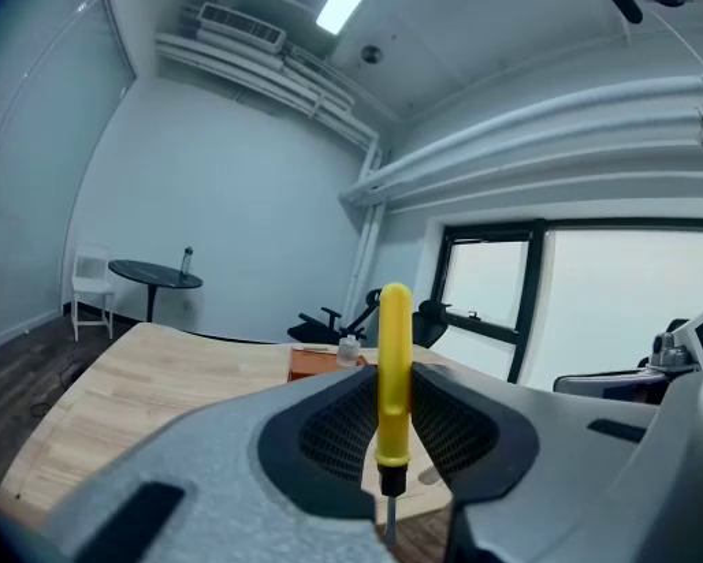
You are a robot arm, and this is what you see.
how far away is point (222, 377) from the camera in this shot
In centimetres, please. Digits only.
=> 50.0
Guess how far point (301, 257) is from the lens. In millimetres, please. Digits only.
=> 2371
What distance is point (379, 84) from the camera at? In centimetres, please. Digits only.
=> 181.4
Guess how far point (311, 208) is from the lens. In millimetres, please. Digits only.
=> 2336
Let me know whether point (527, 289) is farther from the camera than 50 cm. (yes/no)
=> yes
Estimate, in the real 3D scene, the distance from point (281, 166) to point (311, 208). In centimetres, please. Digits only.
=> 59.2
